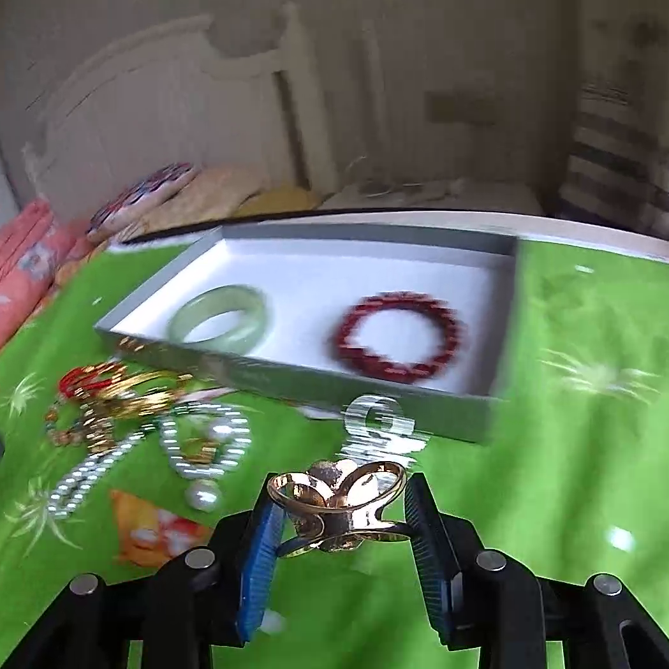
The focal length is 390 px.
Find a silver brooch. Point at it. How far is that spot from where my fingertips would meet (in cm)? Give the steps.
Where the fingertips would meet: at (348, 498), depth ≈ 12.9 cm
Silver brooch: at (381, 421), depth ≈ 17.8 cm
Forward = object depth - fingertip depth = 17.8 - 12.9 = 4.9 cm
Right of the fingertips ≈ 1.5 cm
Down from the fingertips ≈ -2.2 cm
Straight-line distance = √(forward² + right² + down²) = √(4.9² + 1.5² + (-2.2)²) = 5.6 cm
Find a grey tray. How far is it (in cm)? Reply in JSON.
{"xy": [291, 377], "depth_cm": 19.5}
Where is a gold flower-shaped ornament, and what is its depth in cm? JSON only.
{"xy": [339, 511], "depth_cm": 10.4}
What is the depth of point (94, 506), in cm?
18.1
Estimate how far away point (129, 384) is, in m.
0.243
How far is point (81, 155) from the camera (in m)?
1.111
